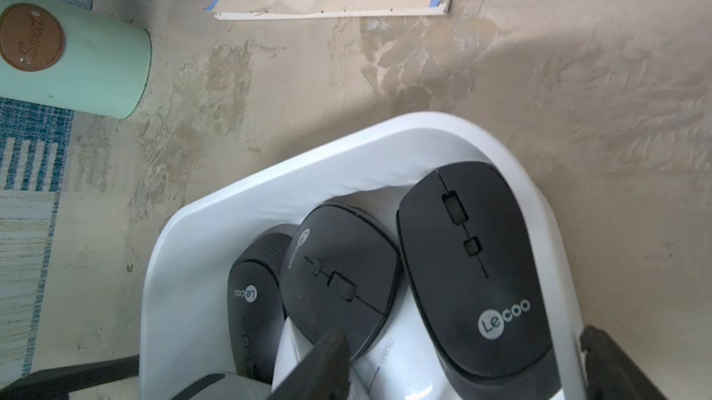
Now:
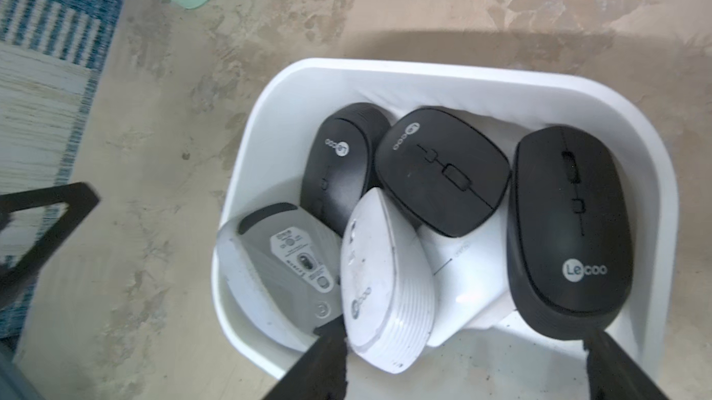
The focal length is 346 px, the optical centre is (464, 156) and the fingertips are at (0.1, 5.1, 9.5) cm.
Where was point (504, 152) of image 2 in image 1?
[385, 231]
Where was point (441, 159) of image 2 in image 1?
[325, 268]
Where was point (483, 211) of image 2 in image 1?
[375, 316]
